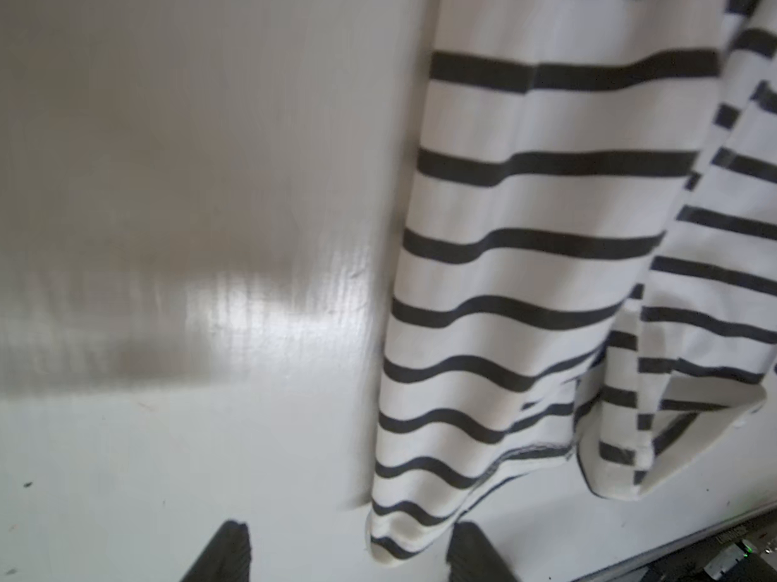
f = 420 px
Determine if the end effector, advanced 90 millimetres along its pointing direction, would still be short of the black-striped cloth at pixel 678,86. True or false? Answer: False.
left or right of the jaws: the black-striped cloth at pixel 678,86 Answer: right
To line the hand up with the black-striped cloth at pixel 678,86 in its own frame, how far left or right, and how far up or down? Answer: Right by 71 millimetres, up by 86 millimetres.
